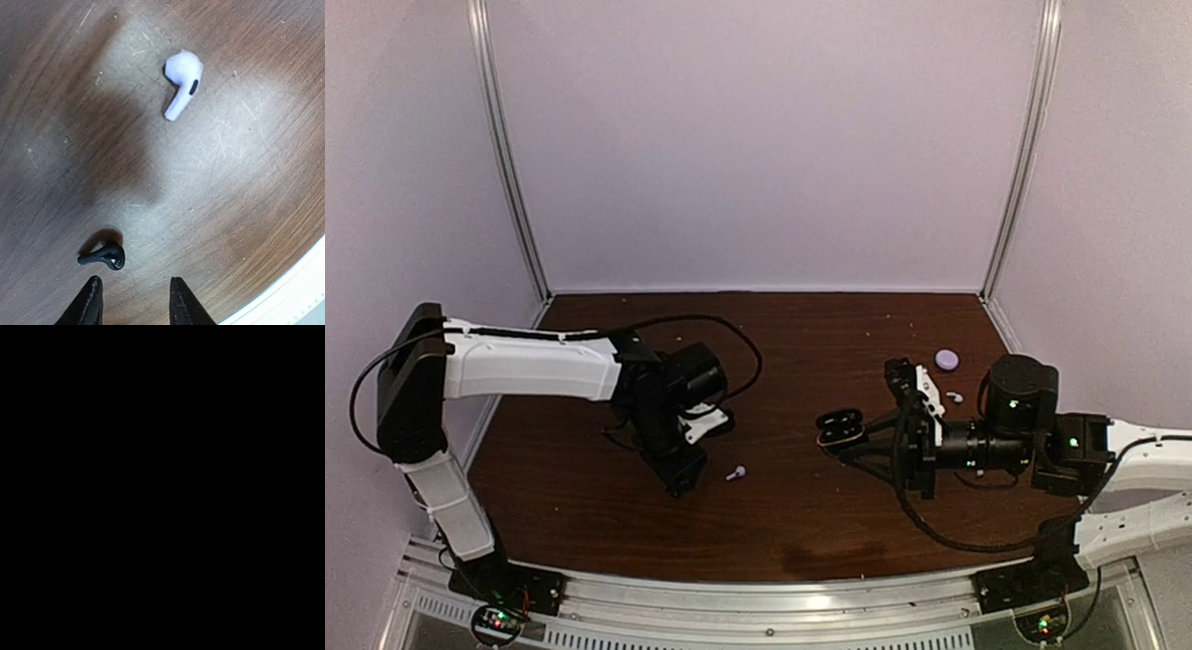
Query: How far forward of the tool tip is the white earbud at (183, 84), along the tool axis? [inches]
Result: approx. 1.5 inches
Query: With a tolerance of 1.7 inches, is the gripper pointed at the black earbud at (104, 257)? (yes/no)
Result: yes
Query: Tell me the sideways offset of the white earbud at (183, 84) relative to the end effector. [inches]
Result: 0.8 inches to the right
